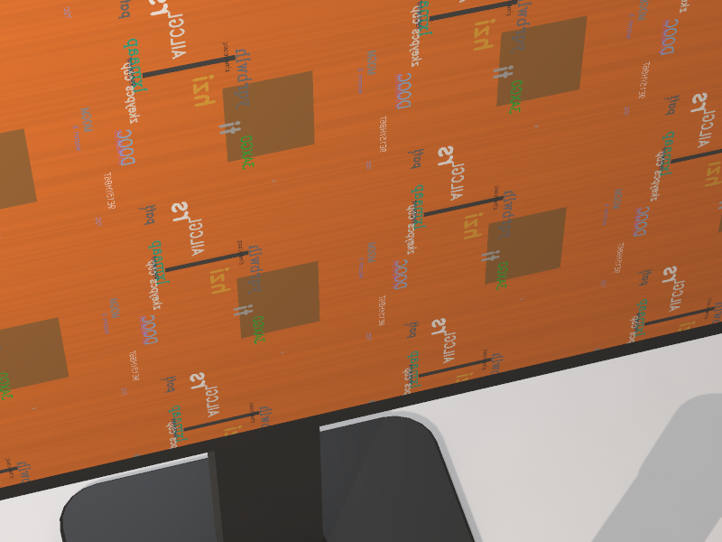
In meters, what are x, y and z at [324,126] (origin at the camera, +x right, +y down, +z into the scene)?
(-0.015, -0.061, 0.874)

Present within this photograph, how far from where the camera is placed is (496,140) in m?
0.91

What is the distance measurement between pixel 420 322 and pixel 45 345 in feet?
0.60

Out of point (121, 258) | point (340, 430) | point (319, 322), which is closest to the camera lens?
point (121, 258)

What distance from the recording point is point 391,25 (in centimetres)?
84.1

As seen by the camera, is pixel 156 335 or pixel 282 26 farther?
pixel 156 335

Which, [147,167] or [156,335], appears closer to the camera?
[147,167]

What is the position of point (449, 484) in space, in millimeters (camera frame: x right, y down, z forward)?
(50, 121, 1167)

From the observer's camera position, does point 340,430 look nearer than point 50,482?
No

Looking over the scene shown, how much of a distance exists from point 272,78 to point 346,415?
0.24 m

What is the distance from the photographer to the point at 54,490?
46.38 inches

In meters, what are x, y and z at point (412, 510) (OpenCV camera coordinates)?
(0.029, 0.134, 1.156)

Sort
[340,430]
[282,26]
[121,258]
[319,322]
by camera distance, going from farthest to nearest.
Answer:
[340,430], [319,322], [121,258], [282,26]

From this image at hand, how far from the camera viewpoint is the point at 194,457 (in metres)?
1.19

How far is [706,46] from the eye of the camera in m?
0.90

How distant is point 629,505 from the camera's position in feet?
3.84

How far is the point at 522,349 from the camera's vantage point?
1.03 meters

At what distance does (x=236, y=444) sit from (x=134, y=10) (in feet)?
0.98

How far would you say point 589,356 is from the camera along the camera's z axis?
105.6cm

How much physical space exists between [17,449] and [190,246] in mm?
149

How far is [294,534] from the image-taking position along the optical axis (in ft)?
3.67

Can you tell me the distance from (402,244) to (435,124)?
0.08 m
